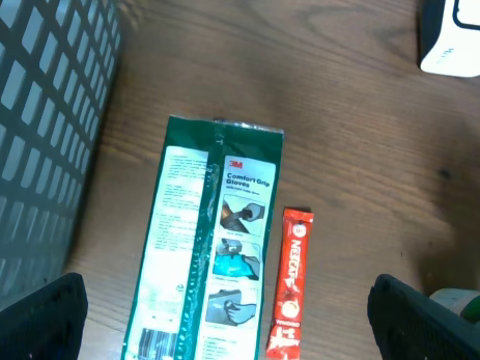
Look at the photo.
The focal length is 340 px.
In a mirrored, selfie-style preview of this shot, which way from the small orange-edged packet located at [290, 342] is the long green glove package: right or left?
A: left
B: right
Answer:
B
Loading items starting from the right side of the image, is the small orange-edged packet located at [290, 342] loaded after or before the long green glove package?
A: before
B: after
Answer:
A
